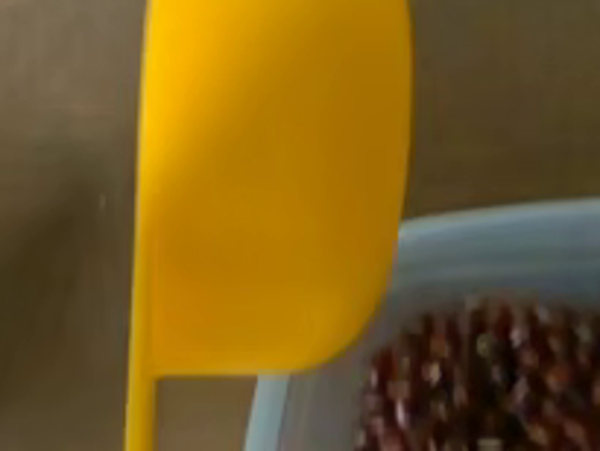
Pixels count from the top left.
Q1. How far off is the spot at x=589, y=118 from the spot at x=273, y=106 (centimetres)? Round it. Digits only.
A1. 20

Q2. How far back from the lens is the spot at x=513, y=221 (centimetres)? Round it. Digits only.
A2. 20

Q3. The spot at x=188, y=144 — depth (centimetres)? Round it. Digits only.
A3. 10

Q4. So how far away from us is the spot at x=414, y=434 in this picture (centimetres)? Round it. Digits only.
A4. 22

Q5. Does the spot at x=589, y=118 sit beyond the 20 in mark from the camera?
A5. no

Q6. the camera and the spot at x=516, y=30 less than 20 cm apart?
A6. no

